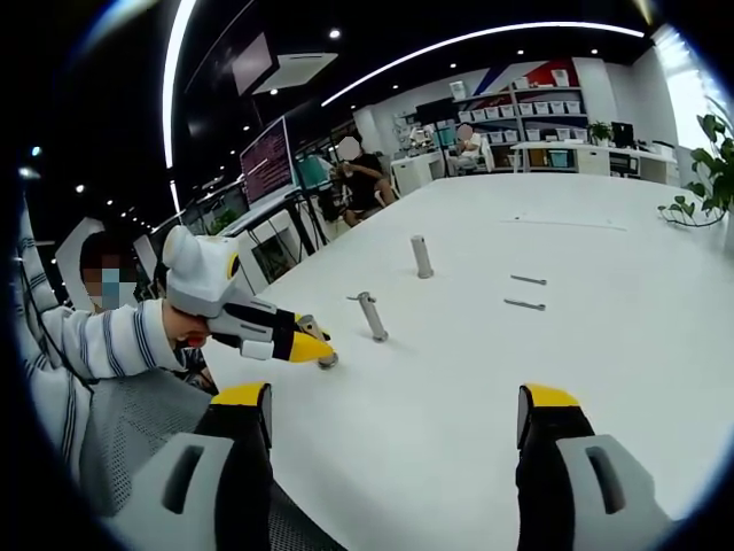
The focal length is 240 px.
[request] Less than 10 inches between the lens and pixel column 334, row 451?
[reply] Yes
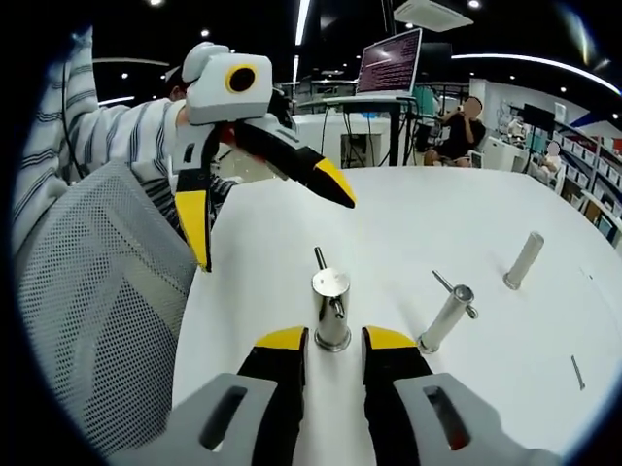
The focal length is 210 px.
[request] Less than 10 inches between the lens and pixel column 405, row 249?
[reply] Yes
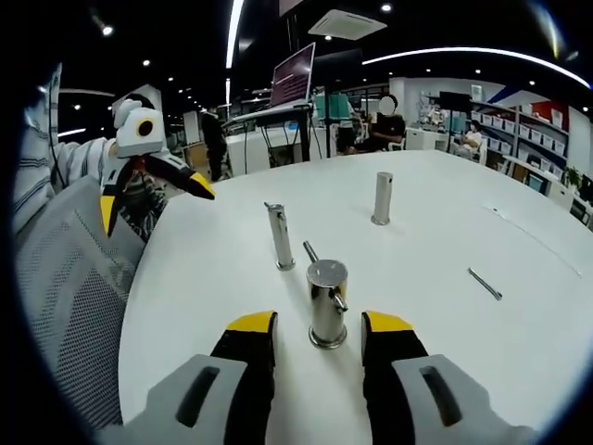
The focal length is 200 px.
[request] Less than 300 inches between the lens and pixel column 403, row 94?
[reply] Yes
